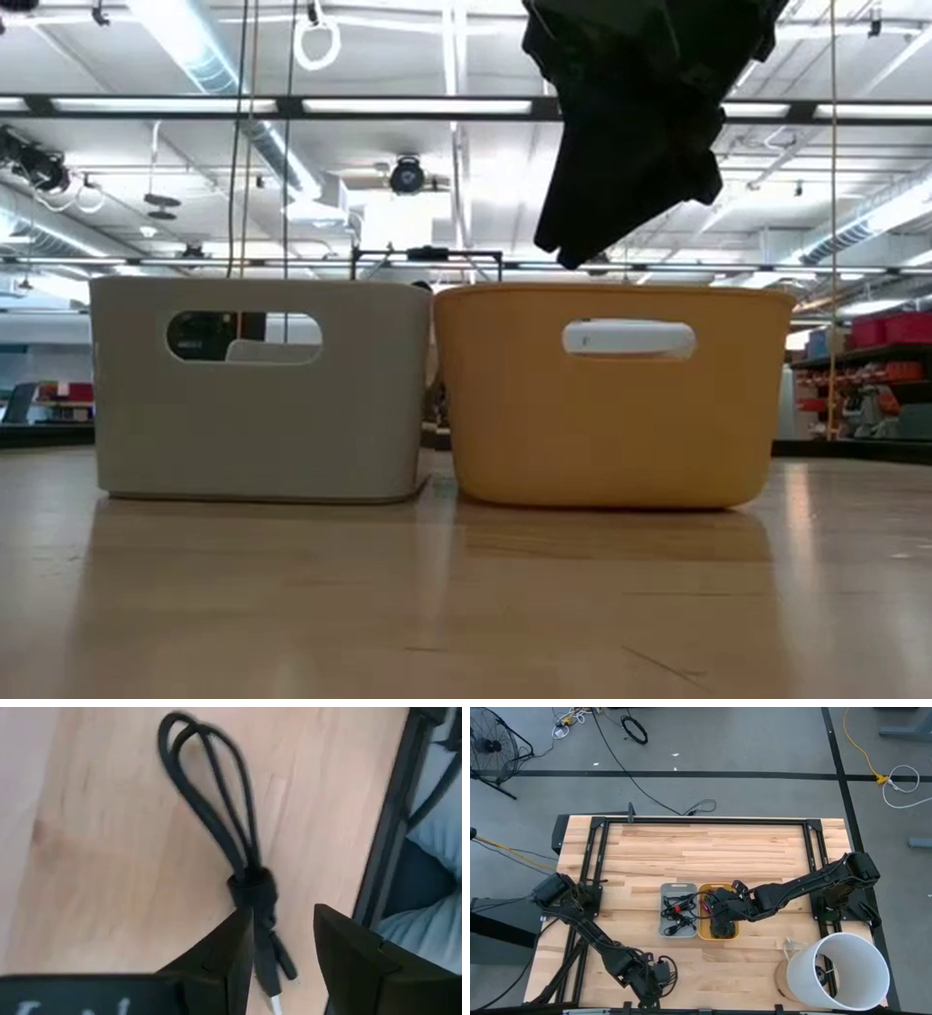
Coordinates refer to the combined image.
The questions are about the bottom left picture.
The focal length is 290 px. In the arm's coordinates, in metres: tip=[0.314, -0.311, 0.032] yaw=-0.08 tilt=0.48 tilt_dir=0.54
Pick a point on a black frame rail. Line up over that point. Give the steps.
Black frame rail: pixel (389, 839)
Going straight down, the gripper lands at: (258, 905)
Offset right in the picture ≈ 0.085 m
Offset up in the picture ≈ 0.032 m
Picture right, in the arm's axes = (cos(yaw), sin(yaw)) = (cos(-0.08), sin(-0.08)) = (0.997, -0.080)
Picture up, in the arm's axes = (-sin(yaw), cos(yaw)) = (0.080, 0.997)
Move = offset right × picture right + offset up × picture up = 0.085 × (0.997, -0.080) + 0.032 × (0.080, 0.997) = (0.087, 0.025) m
Target = tip + move = (0.314, -0.311) + (0.087, 0.025) = (0.401, -0.286) m
Distance to move = √(0.087² + 0.025²) = 0.091 m
Lined up already (within 0.02 m)? 0.091 ≥ 0.02, so no
